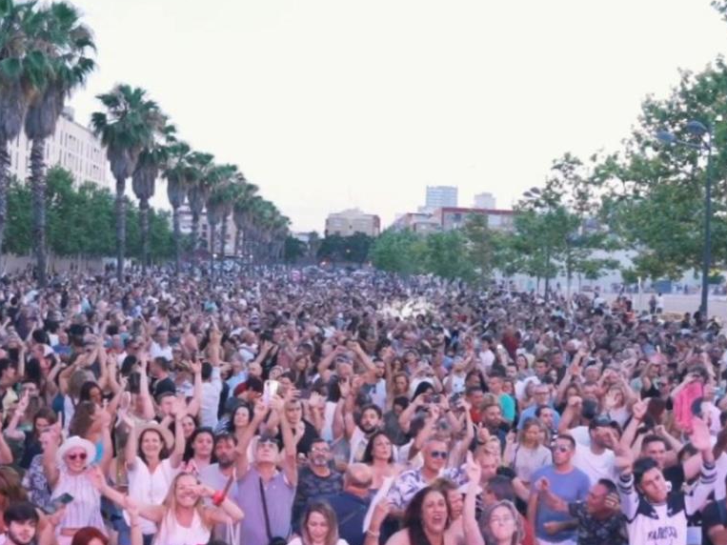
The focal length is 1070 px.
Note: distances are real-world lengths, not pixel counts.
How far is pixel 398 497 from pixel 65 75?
29.3m

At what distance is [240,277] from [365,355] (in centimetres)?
5345

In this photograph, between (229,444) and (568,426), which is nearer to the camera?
(229,444)

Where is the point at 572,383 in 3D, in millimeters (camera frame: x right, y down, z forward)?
(2408, 1282, 12423)

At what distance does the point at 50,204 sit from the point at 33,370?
58712mm

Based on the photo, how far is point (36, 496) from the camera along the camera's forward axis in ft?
23.4

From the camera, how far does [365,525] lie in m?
6.52

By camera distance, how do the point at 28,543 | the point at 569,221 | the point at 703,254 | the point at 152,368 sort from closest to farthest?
the point at 28,543, the point at 152,368, the point at 703,254, the point at 569,221

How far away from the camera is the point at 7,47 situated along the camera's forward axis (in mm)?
30772

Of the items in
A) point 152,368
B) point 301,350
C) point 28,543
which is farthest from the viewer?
point 301,350

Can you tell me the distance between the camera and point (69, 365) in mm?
12155

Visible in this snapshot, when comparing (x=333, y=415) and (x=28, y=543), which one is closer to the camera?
(x=28, y=543)

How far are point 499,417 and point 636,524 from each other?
3.62 m

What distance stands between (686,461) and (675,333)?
16.0m

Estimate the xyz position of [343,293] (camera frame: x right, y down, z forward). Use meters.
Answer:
(-0.93, 1.00, 49.92)

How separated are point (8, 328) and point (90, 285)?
23.5m

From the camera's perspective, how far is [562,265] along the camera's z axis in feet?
163

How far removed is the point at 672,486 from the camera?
25.9ft

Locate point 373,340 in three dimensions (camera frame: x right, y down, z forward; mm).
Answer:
(176, 1145, 18058)

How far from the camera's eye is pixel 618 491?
694cm

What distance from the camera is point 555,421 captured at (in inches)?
415

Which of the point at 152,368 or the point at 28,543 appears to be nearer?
the point at 28,543

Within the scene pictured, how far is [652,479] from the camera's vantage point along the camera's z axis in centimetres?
620
